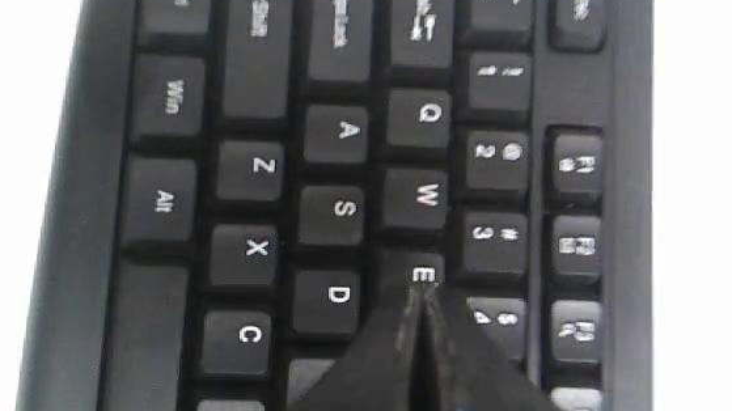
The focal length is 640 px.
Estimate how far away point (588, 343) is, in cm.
14.6
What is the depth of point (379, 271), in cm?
14.7
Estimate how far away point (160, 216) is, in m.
0.14
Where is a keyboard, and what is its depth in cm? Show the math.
Pixel: (258, 96)
Endpoints: (45, 231), (648, 231)
Size in pixels = 648 − 45 = 603 px
Actual size ≈ 14.0 cm
Distance = focal length × actual size / size in pixels = 640 × 14.0 / 603 = 14.9 cm
